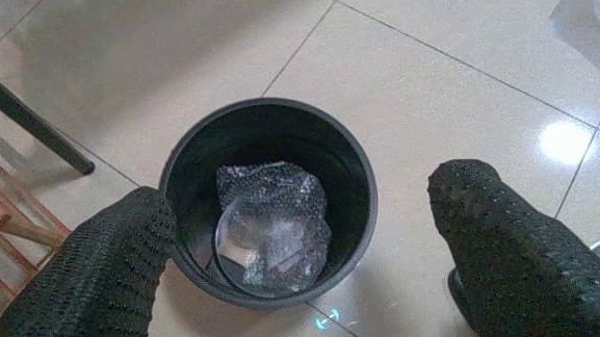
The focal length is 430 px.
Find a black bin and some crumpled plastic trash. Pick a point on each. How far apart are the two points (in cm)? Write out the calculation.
Black bin: at (356, 182), depth ≈ 51.5 cm
Crumpled plastic trash: at (274, 229), depth ≈ 67.1 cm
Difference across the image ≈ 12.6 cm
Depth difference = 67.1 - 51.5 = 15.6 cm
Distance = √(difference across the image² + depth difference²) = √(12.6² + 15.6²) = 20.1 cm
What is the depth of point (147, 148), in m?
0.761
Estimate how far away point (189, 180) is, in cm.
55.8
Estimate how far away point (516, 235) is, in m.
0.068
